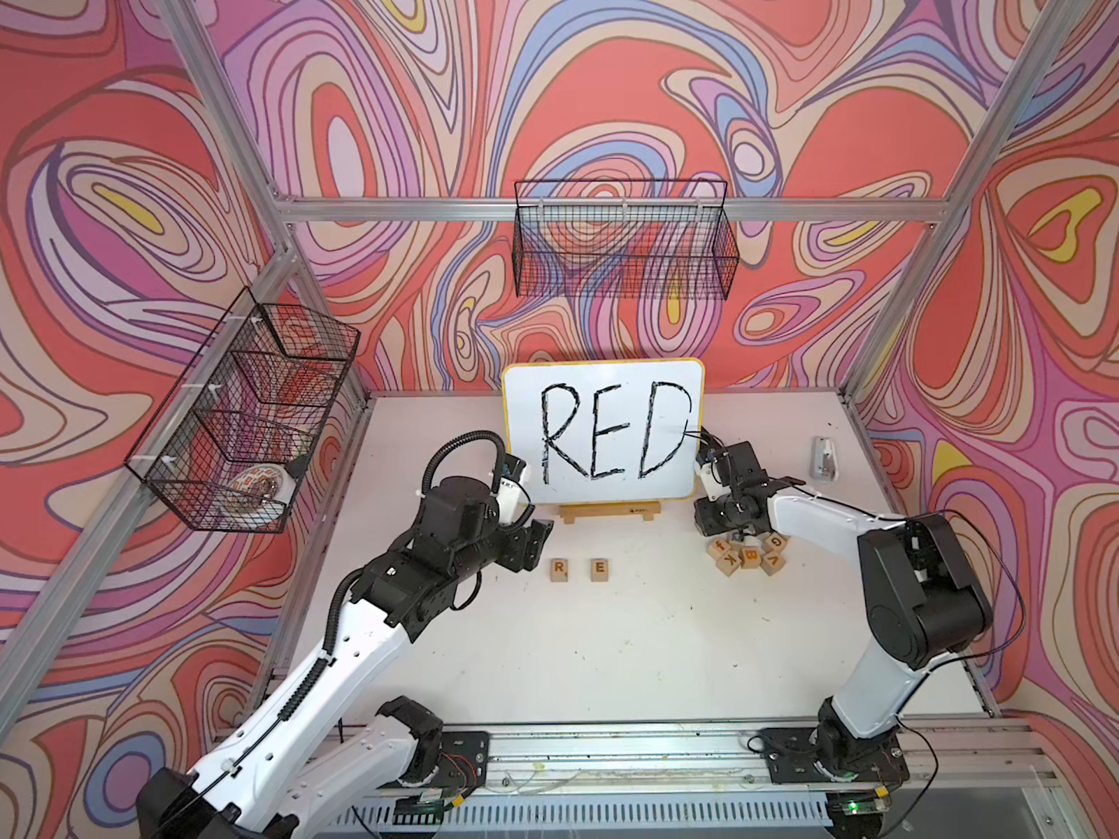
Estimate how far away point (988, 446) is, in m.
0.837
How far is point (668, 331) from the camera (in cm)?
114.1
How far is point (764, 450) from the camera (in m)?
1.114
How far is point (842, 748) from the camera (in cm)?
66.5
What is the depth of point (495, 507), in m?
0.720
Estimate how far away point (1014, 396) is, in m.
0.788
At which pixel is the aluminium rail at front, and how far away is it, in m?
(936, 756), 0.666 m
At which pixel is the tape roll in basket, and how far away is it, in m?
(271, 479), 0.739 m
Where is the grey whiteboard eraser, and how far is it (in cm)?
(824, 452), 108.4 cm
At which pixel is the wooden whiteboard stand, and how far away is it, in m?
(568, 512), 0.967 m
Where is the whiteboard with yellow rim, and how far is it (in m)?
(585, 431), 0.914 m
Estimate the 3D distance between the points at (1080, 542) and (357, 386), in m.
1.337
